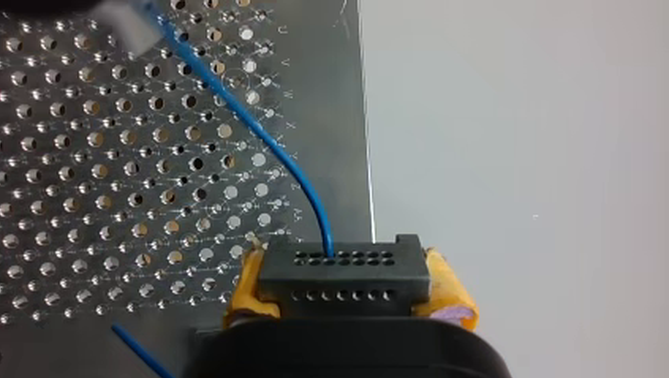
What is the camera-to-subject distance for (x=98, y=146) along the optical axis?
0.30 meters

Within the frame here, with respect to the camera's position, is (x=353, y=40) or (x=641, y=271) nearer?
(x=353, y=40)

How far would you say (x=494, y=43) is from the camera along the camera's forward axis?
324 mm

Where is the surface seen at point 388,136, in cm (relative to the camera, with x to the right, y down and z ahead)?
(3.6, -3.5, 32.3)

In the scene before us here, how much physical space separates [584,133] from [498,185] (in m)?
0.07

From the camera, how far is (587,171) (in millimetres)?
337

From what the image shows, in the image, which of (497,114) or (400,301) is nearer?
(400,301)

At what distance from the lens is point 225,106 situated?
0.31 meters

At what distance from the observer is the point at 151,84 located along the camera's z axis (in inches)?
11.95

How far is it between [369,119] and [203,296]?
0.533ft

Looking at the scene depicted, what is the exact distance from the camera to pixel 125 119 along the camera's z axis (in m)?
0.30

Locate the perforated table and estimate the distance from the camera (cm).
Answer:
[117, 196], 30.7 cm

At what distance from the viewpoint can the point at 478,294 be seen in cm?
33.9

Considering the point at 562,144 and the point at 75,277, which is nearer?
the point at 75,277

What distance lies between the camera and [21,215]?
0.995 feet

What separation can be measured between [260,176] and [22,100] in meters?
0.15

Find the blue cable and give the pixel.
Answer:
(271, 143)

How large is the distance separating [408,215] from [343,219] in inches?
1.81

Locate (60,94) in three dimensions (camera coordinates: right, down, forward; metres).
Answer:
(-0.170, -0.059, 0.300)

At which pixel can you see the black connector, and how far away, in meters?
(343, 268), 0.115 meters
